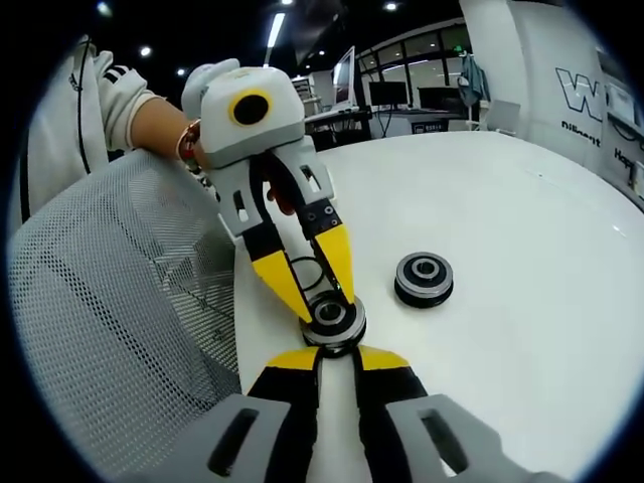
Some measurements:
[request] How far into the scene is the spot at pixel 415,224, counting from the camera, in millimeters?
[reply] 215 millimeters or so.
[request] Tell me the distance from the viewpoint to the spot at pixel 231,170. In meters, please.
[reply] Its depth is about 0.139 meters.
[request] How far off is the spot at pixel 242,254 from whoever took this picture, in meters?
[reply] Roughly 0.236 meters.
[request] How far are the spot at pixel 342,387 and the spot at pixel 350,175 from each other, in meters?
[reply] I'd say 0.345 meters.
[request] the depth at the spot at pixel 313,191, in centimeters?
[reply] That's 13.9 centimeters.
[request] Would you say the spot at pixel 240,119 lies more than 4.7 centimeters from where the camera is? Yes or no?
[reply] Yes.
